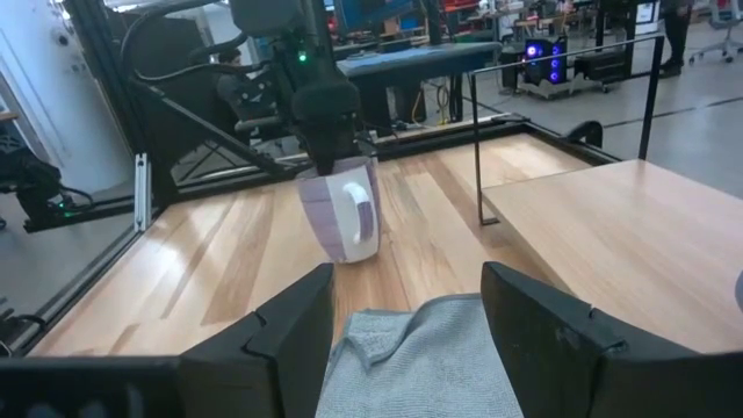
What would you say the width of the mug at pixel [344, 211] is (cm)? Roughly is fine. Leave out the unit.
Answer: 8
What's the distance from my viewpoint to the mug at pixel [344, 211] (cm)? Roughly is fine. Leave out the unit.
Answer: 38
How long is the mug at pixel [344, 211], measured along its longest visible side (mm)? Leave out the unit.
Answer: 109
